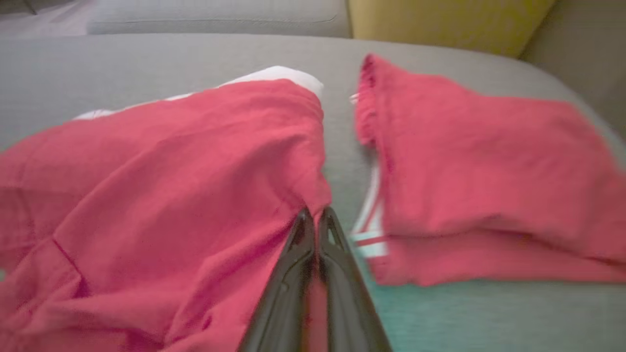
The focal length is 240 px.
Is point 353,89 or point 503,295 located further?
point 353,89

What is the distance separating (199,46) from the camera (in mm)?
284

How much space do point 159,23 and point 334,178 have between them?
51.7 cm

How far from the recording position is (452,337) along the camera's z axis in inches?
4.94

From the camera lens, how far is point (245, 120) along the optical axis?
0.119 metres

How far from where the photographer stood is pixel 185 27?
0.446m

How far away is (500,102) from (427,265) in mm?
150

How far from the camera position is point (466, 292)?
136mm

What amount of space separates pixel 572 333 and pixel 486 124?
0.131 m

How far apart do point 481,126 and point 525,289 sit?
10.1 cm

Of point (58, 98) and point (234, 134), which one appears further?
point (58, 98)

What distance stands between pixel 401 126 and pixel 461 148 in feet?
0.123

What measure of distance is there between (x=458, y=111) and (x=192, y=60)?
0.265 metres

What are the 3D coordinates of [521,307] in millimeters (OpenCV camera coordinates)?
(118, 64, 132)

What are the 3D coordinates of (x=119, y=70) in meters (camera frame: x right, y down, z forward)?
(-0.204, -0.132, 0.246)

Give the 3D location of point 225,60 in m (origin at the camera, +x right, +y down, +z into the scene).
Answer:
(-0.095, -0.147, 0.259)

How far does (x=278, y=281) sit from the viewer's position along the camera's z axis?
6.7cm

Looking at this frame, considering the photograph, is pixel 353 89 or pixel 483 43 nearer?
pixel 353 89

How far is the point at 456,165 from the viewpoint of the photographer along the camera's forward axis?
138mm

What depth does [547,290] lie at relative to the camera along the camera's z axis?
0.449 ft

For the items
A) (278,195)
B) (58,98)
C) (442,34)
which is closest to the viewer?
(278,195)

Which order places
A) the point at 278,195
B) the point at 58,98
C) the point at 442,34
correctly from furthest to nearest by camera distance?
the point at 442,34 → the point at 58,98 → the point at 278,195

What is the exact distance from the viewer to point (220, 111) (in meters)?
0.121
